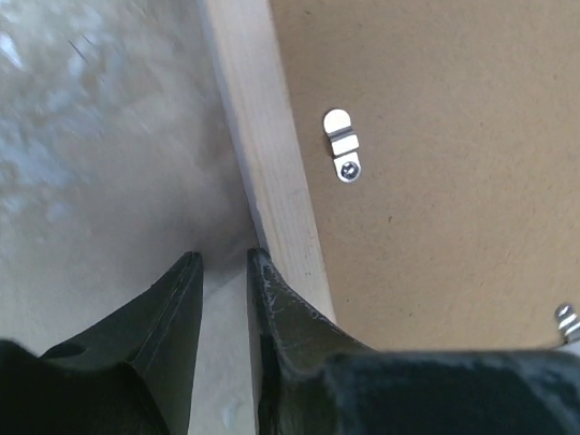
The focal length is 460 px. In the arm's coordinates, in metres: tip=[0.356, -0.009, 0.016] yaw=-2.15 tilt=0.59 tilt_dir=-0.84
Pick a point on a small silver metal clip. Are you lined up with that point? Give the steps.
Small silver metal clip: pixel (336, 120)
Spot straight below the gripper: (224, 253)
Gap right in the picture ≈ 0.036 m
Gap up in the picture ≈ 0.044 m
Picture right, in the arm's axes = (cos(yaw), sin(yaw)) = (cos(-2.15), sin(-2.15)) = (-0.547, -0.837)
Picture up, in the arm's axes = (-sin(yaw), cos(yaw)) = (0.837, -0.547)
Move = gap right · picture right + gap up · picture up = 0.036 · (-0.547, -0.837) + 0.044 · (0.837, -0.547) = (0.017, -0.054) m
New position = tip + move = (0.356, -0.009) + (0.017, -0.054) = (0.373, -0.063) m
Length of the move = √(0.017² + (-0.054)²) = 0.057 m
Lined up (within 0.02 m)? 0.057 ≥ 0.02, so no
